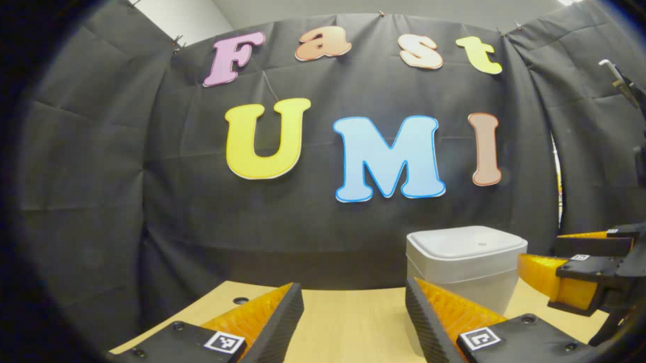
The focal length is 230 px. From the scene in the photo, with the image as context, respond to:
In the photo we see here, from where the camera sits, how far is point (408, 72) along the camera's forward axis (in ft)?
2.59

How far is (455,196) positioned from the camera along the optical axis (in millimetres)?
715

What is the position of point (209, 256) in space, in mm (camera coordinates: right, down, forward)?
(-491, 354, 824)

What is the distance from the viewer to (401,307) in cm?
57.2

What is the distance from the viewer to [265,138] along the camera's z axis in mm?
831

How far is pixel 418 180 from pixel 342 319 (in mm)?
580

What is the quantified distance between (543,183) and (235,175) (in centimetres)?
133.0

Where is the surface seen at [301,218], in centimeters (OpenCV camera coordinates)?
(-7.8, 14.5, 78.1)

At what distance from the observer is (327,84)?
0.83 metres

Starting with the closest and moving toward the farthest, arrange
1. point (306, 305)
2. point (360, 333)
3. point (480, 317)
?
point (480, 317) → point (360, 333) → point (306, 305)

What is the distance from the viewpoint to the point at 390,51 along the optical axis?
80.8cm

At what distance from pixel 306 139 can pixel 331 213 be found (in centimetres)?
32.0

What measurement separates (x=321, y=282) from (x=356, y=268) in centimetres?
14.8

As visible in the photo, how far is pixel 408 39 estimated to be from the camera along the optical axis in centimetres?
81.0

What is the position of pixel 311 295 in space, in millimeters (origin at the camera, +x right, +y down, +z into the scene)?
(-52, 464, 711)

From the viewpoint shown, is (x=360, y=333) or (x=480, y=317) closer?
(x=480, y=317)

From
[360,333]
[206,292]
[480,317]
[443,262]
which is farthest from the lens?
[206,292]

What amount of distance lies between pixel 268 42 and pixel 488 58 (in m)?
1.14

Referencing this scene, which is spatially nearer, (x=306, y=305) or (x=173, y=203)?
(x=306, y=305)

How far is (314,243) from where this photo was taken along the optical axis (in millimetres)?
769

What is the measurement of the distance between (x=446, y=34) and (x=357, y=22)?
463 mm

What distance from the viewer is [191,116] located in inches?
34.88

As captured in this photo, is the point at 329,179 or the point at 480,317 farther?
the point at 329,179
